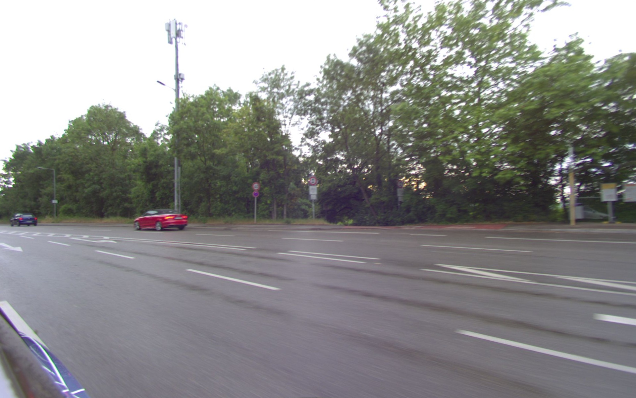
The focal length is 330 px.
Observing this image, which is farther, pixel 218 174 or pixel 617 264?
pixel 218 174

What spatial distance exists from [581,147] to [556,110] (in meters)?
2.63

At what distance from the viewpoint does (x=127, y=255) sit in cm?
990

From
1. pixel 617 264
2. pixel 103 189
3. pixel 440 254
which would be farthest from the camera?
pixel 103 189

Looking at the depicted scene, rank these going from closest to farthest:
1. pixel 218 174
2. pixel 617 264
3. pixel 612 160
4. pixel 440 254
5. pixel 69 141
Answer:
pixel 617 264
pixel 440 254
pixel 612 160
pixel 218 174
pixel 69 141

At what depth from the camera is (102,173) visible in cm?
4371

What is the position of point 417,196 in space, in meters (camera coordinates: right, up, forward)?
(7.15, 0.09, 22.63)

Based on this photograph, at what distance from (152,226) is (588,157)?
82.5 feet

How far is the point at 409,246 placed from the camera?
10.7 metres

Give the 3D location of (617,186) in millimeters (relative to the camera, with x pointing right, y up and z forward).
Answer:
(14337, 533, 15568)

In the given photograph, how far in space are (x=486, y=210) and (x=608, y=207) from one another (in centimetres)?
578

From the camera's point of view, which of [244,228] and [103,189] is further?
[103,189]

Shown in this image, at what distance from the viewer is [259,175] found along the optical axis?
26.8m

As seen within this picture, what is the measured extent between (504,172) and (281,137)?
14176 millimetres

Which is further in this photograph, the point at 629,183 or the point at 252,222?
the point at 252,222

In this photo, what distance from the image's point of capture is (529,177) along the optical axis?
17.3 metres

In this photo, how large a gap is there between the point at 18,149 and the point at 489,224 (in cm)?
7851

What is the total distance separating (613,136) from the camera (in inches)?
636

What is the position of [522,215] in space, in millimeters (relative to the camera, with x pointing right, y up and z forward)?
(11568, -932, 18285)

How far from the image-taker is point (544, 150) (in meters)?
15.9

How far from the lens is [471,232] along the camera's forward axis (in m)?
14.6

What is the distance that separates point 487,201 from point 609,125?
6.64 meters

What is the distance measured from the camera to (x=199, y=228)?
74.0 ft
